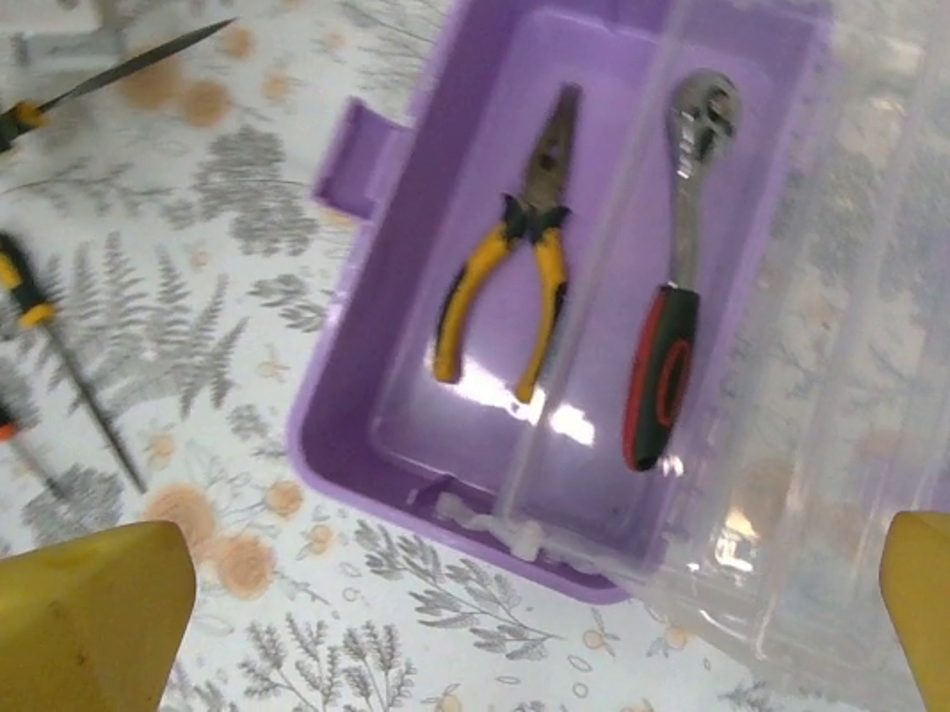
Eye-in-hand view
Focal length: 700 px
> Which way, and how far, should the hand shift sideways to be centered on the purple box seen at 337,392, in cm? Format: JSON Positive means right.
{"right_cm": -8.2}
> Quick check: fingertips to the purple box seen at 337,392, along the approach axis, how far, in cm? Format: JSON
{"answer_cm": 18.4}
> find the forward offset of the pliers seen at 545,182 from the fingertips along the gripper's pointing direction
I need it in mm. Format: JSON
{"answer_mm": 264}
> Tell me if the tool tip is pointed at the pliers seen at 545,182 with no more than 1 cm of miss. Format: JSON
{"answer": false}
